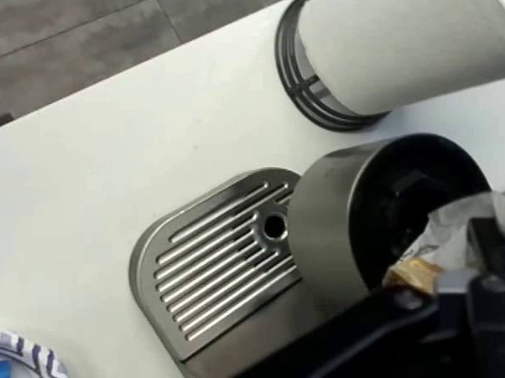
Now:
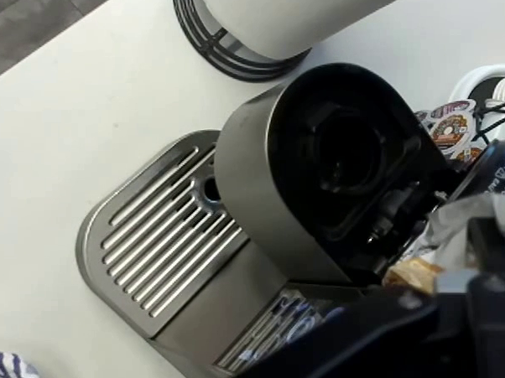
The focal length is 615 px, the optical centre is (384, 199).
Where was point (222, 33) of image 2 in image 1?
[314, 79]
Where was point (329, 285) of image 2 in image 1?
hidden
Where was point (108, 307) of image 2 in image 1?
[148, 322]
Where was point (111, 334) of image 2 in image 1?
[144, 349]
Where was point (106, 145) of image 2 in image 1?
[183, 164]
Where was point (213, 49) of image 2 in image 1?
[302, 93]
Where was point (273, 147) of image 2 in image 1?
[356, 203]
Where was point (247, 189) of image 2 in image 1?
[318, 238]
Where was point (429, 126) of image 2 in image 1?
hidden
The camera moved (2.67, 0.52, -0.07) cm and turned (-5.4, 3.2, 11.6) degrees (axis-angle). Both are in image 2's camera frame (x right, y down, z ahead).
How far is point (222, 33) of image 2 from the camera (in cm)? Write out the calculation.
In image 1: (314, 79)
Lens distortion: small
With the camera's turn undone = (314, 79) rotated by (5.4, -3.2, -11.6) degrees = (248, 37)
Shift in x = 248 - 222 = 26 px
Pixels from centre = 248 - 384 = -136 px
Depth = (focal length * move right - pixels from centre * move ahead) / shift = (615 * 2.67 - (-136) * (-0.07)) / 26 = (1642.05 - 9.52) / 26 = 1632.53 / 26 = 62.8 cm
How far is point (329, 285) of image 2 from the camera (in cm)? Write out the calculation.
In image 1: hidden, so can't triangulate
Depth by eye ≈ 41.7 cm
